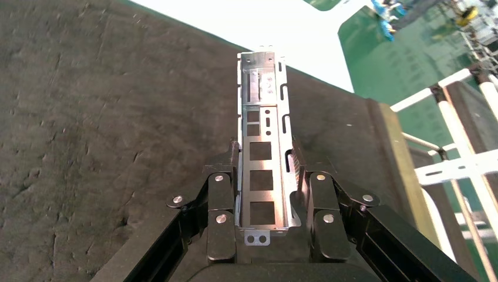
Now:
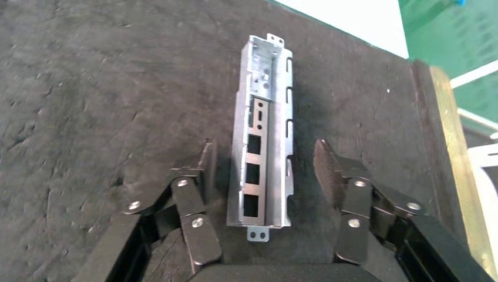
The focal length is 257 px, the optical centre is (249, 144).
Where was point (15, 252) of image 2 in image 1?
out of view
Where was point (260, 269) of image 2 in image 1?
on the gripper
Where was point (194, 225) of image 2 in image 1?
on the gripper
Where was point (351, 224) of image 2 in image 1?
on the gripper
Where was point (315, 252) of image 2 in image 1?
out of view
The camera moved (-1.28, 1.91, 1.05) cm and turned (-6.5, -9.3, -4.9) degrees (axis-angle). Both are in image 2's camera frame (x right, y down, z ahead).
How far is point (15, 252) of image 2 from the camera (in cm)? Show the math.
Same point in image 1: out of view, so can't triangulate
Depth by eye ≈ 12.5 cm
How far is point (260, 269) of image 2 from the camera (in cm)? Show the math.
Same point in image 1: it moves with the camera, so can't triangulate
Depth by eye ≈ 7.3 cm
